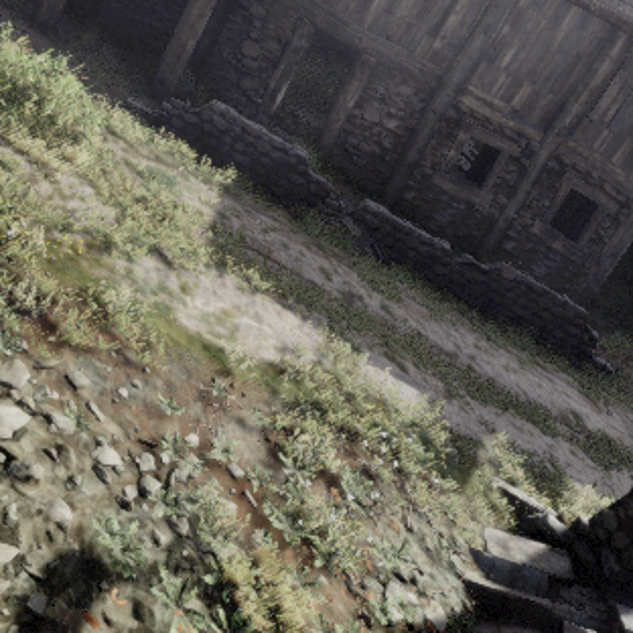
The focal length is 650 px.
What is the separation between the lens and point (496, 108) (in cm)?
1352

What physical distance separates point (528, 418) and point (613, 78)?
8.06 m

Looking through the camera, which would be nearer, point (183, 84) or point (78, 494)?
point (78, 494)

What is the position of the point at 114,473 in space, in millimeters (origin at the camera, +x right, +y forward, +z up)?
(-1382, 4337, -1048)

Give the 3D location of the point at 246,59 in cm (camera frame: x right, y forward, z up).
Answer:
(-148, 1284, 529)

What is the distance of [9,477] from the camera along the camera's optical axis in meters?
3.82

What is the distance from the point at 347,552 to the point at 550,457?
3.84 m

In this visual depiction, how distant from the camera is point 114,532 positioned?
401 centimetres

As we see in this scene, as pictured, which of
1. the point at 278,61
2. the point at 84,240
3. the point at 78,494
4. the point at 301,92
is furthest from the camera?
the point at 301,92

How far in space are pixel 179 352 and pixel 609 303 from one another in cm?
1418

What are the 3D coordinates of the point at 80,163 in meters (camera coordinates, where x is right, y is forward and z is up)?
(-2.73, 7.02, 1.76)

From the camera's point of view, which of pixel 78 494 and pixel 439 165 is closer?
pixel 78 494

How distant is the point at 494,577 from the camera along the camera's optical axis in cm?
600

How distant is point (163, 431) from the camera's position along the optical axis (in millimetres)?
4922

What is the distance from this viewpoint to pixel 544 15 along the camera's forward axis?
12796mm

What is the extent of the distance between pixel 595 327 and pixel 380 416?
10.2m

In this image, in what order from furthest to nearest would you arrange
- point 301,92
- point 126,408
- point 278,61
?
point 301,92, point 278,61, point 126,408

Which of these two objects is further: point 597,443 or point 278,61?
point 278,61

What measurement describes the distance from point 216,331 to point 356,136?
8586 mm

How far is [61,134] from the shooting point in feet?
23.5

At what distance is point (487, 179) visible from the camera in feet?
46.5

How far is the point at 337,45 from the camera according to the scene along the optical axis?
2151 centimetres

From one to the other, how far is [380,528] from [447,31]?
1050 cm
